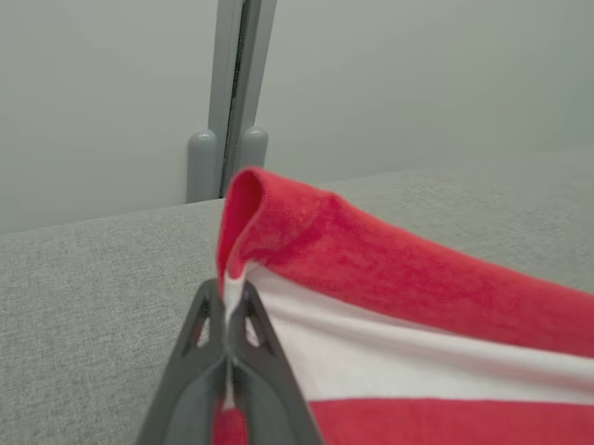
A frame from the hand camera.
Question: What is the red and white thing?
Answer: It is a piece of striped cloth.

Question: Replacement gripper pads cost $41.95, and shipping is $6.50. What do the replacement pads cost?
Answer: $41.95

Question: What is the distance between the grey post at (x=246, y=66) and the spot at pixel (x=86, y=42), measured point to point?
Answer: 19.0 cm

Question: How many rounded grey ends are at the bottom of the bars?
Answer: Two

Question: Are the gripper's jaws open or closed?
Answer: Closed

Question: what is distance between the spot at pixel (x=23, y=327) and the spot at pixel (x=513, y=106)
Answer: 89.3 cm

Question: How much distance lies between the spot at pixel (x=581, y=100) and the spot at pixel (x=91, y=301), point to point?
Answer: 105.1 cm

